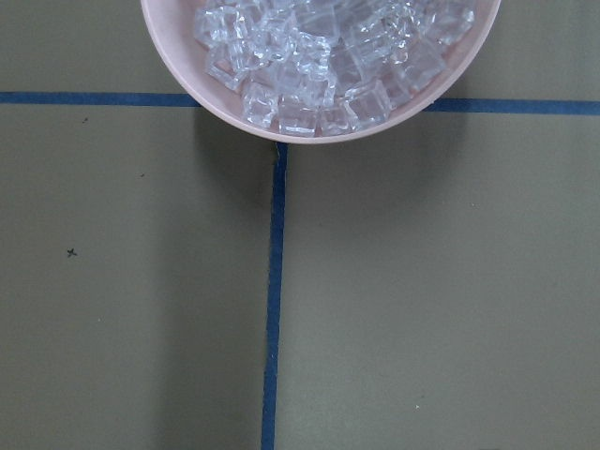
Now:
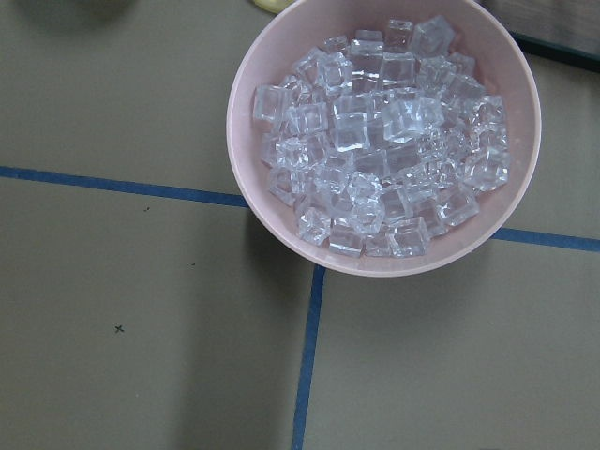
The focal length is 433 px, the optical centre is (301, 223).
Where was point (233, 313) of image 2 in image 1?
[191, 223]
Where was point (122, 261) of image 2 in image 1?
[65, 179]
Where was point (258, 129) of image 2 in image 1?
[187, 3]
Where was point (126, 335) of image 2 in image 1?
[79, 258]
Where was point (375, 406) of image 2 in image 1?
[352, 306]
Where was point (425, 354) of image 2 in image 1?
[401, 246]
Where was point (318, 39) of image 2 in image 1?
out of view
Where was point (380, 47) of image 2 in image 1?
out of view
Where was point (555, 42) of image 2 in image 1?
out of view
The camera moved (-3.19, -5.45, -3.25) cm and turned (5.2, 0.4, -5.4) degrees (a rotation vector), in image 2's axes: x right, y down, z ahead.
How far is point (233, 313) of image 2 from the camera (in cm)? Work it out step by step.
Match in image 1: (191, 223)
Lens distortion: small
Without the rotation = (191, 223) rotated by (-5.2, -0.4, 5.4) degrees = (186, 252)
Parallax in y = 252 - 313 = -61 px
Pixels from centre = 252 - 223 = 29 px
Depth = (focal length · move down - pixels from centre · move ahead) / parallax = (433 · (-5.45) - 29 · (-3.25)) / (-61) = (-2359.85 - (-94.25)) / (-61) = -2265.6 / (-61) = 37.1 cm
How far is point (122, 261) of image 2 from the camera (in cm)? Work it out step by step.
Match in image 1: (65, 179)
Lens distortion: small
Without the rotation = (65, 179) rotated by (-5.2, -0.4, 5.4) degrees = (66, 196)
Parallax in y = 196 - 261 = -65 px
Pixels from centre = 196 - 223 = -27 px
Depth = (focal length · move down - pixels from centre · move ahead) / parallax = (433 · (-5.45) - (-27) · (-3.25)) / (-65) = (-2359.85 - 87.75) / (-65) = -2447.6 / (-65) = 37.7 cm
